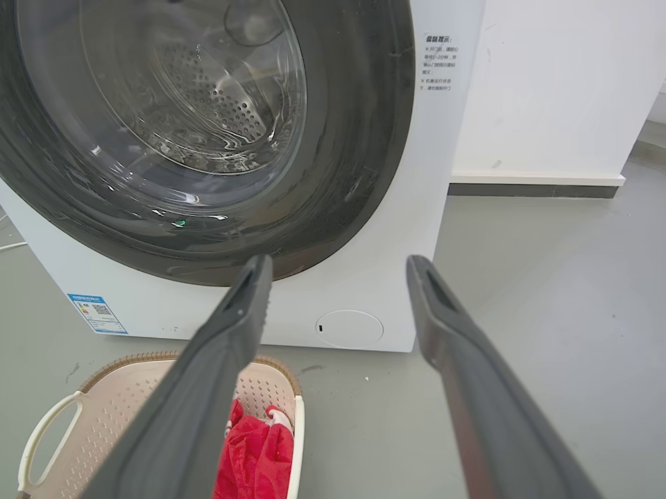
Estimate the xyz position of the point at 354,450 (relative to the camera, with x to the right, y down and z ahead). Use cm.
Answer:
(3.2, 30.3, 51.5)

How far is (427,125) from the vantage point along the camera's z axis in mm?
348

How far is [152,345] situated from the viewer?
677 millimetres

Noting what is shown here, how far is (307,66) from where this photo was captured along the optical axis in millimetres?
309

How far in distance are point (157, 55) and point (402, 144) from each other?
29.5 centimetres

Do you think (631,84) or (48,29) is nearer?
(48,29)

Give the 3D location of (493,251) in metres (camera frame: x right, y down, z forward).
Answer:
(0.400, 0.004, 0.853)

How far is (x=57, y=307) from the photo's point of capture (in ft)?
2.545

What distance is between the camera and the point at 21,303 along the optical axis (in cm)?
78.9

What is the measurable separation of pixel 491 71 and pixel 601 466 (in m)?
0.840

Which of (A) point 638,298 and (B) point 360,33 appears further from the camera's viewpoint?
(A) point 638,298

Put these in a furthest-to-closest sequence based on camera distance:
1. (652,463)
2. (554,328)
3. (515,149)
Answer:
(515,149) > (554,328) > (652,463)

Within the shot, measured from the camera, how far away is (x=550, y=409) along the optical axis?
21.22 inches

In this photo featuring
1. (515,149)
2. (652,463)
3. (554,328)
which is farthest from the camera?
(515,149)

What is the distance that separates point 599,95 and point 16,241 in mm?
1654

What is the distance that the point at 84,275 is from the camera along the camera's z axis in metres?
0.553

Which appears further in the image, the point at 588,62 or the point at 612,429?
the point at 588,62

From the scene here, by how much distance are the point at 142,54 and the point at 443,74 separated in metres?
0.328

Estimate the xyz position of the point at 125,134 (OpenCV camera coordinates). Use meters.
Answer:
(-0.265, -0.148, 0.431)

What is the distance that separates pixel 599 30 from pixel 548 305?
64.3cm

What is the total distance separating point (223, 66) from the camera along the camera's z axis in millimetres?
376

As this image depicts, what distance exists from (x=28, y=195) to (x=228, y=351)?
1.600ft

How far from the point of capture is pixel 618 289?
0.738 metres
